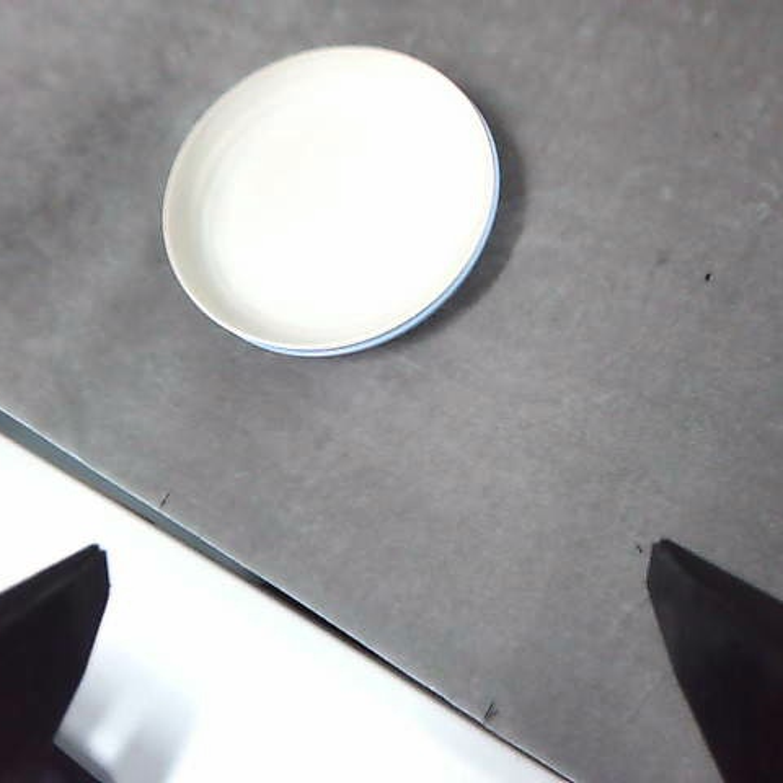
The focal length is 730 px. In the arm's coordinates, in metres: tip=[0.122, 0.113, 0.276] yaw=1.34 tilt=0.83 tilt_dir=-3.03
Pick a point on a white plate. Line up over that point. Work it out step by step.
White plate: pixel (328, 196)
Where the gripper would land: (560, 653)
Offset right in the image: about -0.116 m
Offset up in the image: about 0.270 m
Image right, in the arm's axes = (cos(yaw), sin(yaw)) = (cos(1.34), sin(1.34)) = (0.229, 0.973)
Image up, in the arm's axes = (-sin(yaw), cos(yaw)) = (-0.973, 0.229)
Move = offset right * image right + offset up * image up = -0.116 * (0.229, 0.973) + 0.270 * (-0.973, 0.229) = (-0.289, -0.051) m
Target = tip + move = (0.122, 0.113) + (-0.289, -0.051) = (-0.167, 0.062) m
Distance to move = sqrt((-0.289)^2 + (-0.051)^2) = 0.293 m
Lined up before the move (within 0.02 m)? 0.293 >= 0.02, so no
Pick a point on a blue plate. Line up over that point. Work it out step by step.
Blue plate: pixel (472, 263)
Where the gripper would land: (560, 653)
Offset right in the image: about -0.025 m
Offset up in the image: about 0.199 m
Image right, in the arm's axes = (cos(yaw), sin(yaw)) = (cos(1.34), sin(1.34)) = (0.229, 0.973)
Image up, in the arm's axes = (-sin(yaw), cos(yaw)) = (-0.973, 0.229)
Move = offset right * image right + offset up * image up = -0.025 * (0.229, 0.973) + 0.199 * (-0.973, 0.229) = (-0.199, 0.021) m
Target = tip + move = (0.122, 0.113) + (-0.199, 0.021) = (-0.077, 0.134) m
Distance to move = sqrt((-0.199)^2 + 0.021^2) = 0.200 m
Lined up before the move (within 0.02 m)? 0.200 >= 0.02, so no
